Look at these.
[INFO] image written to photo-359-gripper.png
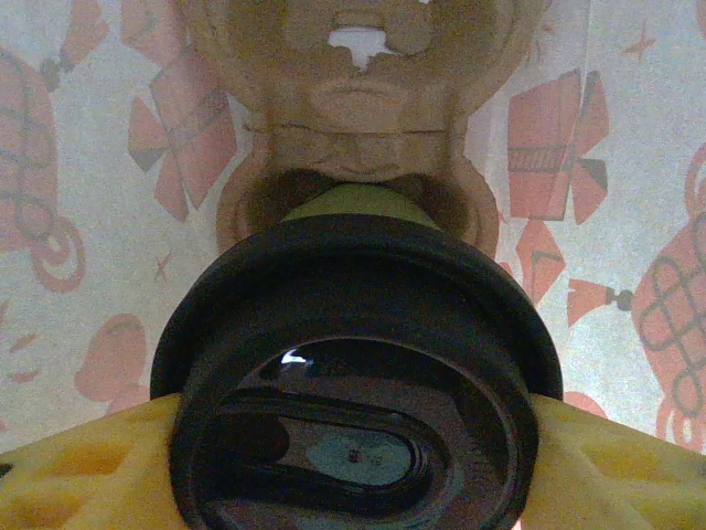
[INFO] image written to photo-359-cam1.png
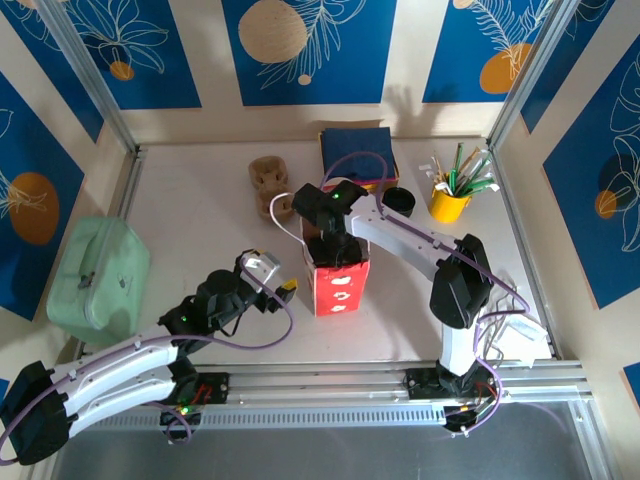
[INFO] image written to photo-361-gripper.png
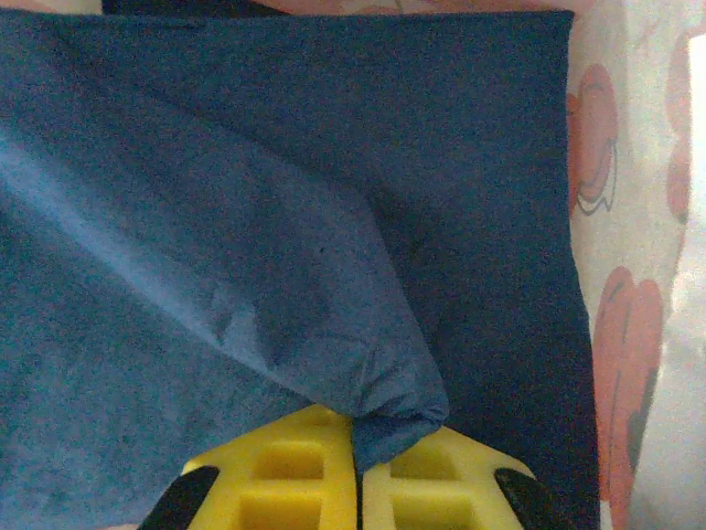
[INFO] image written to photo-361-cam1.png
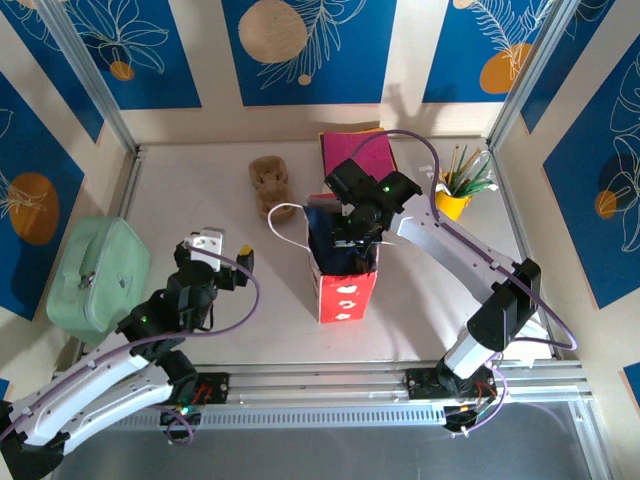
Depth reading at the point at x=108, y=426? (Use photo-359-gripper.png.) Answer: 7.6 cm.
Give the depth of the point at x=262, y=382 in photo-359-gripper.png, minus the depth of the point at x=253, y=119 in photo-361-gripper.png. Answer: -2.5 cm.
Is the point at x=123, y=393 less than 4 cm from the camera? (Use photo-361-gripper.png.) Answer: Nope.
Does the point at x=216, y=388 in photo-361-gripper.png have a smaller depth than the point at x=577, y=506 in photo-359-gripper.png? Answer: Nope.
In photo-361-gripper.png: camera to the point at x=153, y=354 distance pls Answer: 9.7 cm.
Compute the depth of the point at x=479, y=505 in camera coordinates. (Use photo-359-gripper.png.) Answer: 8.2 cm.
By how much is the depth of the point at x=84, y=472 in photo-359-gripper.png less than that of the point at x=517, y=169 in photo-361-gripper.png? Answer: 2.9 cm.
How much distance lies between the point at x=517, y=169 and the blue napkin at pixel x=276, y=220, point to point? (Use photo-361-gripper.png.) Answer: 5.6 cm.
